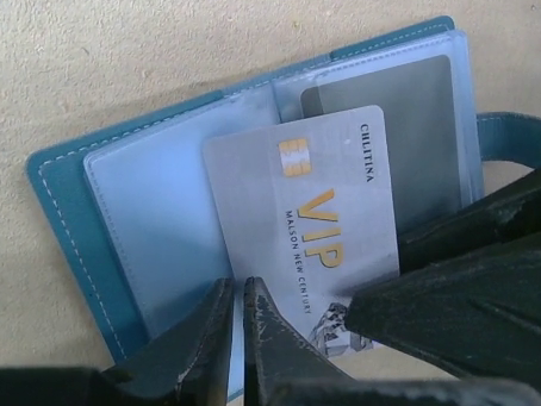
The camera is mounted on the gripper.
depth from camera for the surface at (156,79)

134 millimetres

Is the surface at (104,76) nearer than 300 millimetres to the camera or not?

Yes

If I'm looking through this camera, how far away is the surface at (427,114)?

160 millimetres

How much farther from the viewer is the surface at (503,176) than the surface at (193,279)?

74 millimetres

